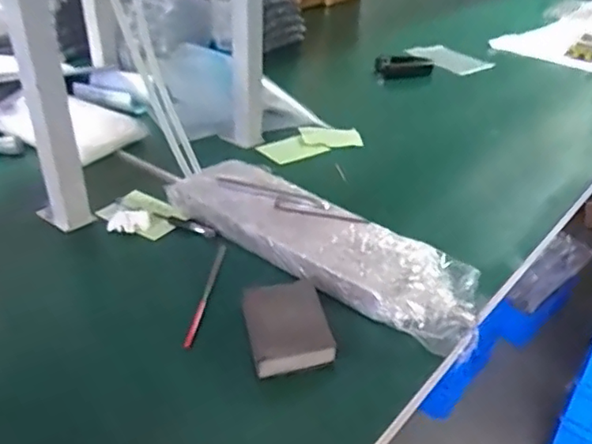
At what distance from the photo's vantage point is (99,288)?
709mm

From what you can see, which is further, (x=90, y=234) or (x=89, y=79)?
(x=89, y=79)

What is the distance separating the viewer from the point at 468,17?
1475 millimetres

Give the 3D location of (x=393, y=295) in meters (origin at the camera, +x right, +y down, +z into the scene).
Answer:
(0.092, 0.070, 0.567)

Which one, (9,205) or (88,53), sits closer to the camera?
(9,205)

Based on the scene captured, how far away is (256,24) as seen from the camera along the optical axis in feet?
2.74

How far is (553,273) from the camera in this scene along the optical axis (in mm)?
1542

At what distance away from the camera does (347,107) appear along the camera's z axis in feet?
3.92

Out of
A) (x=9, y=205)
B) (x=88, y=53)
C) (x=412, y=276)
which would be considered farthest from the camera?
(x=88, y=53)

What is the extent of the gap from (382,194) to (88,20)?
1.707 ft

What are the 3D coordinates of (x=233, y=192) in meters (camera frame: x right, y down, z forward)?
(-0.070, -0.033, 0.703)

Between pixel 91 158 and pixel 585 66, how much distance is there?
3.363 feet

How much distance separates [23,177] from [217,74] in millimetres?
287

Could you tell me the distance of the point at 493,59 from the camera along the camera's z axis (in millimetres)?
1322

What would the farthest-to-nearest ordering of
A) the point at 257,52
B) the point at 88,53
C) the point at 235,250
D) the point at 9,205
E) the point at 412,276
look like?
1. the point at 88,53
2. the point at 257,52
3. the point at 9,205
4. the point at 235,250
5. the point at 412,276

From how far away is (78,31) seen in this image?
959mm

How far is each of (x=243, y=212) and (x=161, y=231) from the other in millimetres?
95

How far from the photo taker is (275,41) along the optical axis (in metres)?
1.23

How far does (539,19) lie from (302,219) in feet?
4.03

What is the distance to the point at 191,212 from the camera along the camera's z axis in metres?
0.70

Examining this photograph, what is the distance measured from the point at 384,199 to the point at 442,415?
2.054 feet

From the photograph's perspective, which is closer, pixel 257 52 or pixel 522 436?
pixel 257 52

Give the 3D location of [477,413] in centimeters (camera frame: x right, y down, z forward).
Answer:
(41.9, 44.2, 136.3)
